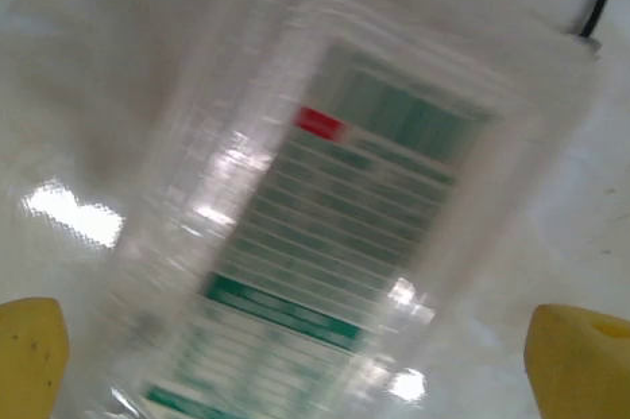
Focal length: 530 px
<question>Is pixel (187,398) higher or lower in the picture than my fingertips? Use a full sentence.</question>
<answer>In the picture, pixel (187,398) appears lower than the fingertips.</answer>
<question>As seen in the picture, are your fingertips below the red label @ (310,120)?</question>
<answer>Yes.</answer>
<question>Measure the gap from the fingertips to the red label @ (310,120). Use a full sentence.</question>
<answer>Measured from the fingertips, the red label @ (310,120) is 0.042 metres away.</answer>
